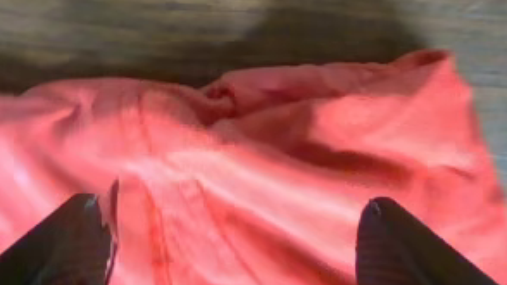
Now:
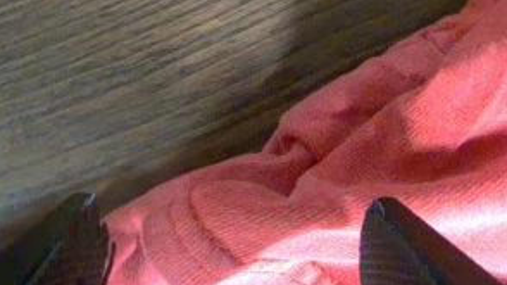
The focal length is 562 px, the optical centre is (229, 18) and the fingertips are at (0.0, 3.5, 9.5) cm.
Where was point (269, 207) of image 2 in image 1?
[195, 129]
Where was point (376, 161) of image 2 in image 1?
[281, 135]
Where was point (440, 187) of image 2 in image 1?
[315, 171]
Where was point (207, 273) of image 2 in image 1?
[127, 153]
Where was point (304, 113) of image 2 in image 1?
[243, 79]
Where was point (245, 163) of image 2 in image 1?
[185, 92]
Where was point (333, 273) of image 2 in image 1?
[207, 196]
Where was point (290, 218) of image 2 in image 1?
[205, 142]
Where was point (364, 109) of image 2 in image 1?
[287, 96]
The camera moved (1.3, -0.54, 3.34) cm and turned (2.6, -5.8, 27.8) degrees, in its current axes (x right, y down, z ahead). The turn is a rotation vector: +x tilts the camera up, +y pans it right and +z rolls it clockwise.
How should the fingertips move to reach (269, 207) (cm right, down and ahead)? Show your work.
In image 1: (195, 129)
Lens distortion: small
With the camera's turn undone = (195, 129) rotated by (-2.6, 5.8, -27.8) degrees = (312, 145)
Shift in y = 145 - 207 = -62 px
Pixels from centre = 145 - 18 = 127 px
Depth = (focal length * move down - pixels from centre * move ahead) / shift = (562 * (-0.54) - 127 * 3.34) / (-62) = (-303.48 - 424.18) / (-62) = -727.66 / (-62) = 11.7 cm
Right of the camera = (x - centre x) * depth / focal length = (269 - 229) * 11.7 / 562 = 0.8 cm
Down from the camera = (y - centre y) * depth / focal length = (207 - 18) * 11.7 / 562 = 3.9 cm
From the fingertips = (right, down, depth) - fingertips = (0.8, 3.9, 11.7) - (0.0, 3.5, 9.5) = (0.8, 0.4, 2.2) cm
Would the fingertips close on that exact spot? no
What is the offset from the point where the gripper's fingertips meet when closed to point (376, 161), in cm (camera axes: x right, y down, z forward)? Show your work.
In image 1: (281, 135)
Lens distortion: small
With the camera's turn undone = (281, 135) rotated by (-2.6, 5.8, -27.8) degrees = (394, 111)
Shift in y = 111 - 161 = -50 px
Pixels from centre = 111 - 18 = 93 px
Depth = (focal length * move down - pixels from centre * move ahead) / shift = (562 * (-0.54) - 93 * 3.34) / (-50) = (-303.48 - 310.62) / (-50) = -614.1 / (-50) = 12.3 cm
Right of the camera = (x - centre x) * depth / focal length = (376 - 229) * 12.3 / 562 = 3.2 cm
Down from the camera = (y - centre y) * depth / focal length = (161 - 18) * 12.3 / 562 = 3.1 cm
From the fingertips = (right, down, depth) - fingertips = (3.2, 3.1, 12.3) - (0.0, 3.5, 9.5) = (3.2, -0.4, 2.8) cm
Would the fingertips close on that exact spot? no
